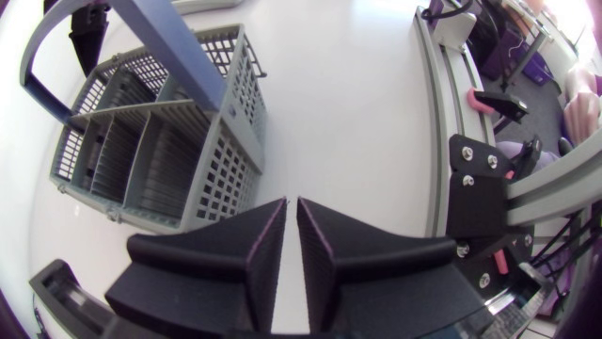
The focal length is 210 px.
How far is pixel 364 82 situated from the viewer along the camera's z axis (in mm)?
249

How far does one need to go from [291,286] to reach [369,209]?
4.15 inches

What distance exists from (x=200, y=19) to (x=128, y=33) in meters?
0.308

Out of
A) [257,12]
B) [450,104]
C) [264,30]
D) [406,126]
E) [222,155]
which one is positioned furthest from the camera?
[257,12]

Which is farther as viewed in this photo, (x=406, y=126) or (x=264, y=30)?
(x=264, y=30)

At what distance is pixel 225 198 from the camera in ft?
0.499

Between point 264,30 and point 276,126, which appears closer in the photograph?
point 276,126

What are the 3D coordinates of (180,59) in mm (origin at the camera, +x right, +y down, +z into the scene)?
(-52, -44, 83)

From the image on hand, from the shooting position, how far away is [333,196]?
20.2 cm

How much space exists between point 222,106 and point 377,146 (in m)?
0.164

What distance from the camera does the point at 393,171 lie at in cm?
20.4

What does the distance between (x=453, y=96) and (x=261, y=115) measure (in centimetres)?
22.7

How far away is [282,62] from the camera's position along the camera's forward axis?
27.3 centimetres

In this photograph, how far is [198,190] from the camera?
110 mm

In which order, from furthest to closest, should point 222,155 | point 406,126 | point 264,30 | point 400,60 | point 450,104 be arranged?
point 264,30
point 400,60
point 406,126
point 450,104
point 222,155

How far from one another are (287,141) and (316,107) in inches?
2.10

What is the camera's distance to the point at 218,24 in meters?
0.334

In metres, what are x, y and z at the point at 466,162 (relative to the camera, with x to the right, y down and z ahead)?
(0.164, 0.008, 0.152)

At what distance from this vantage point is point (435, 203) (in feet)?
0.562

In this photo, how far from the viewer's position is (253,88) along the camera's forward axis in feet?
0.616

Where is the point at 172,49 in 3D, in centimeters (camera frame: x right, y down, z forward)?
(-5.4, -4.7, 7.7)

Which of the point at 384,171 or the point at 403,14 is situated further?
the point at 403,14

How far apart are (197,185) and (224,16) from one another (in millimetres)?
383
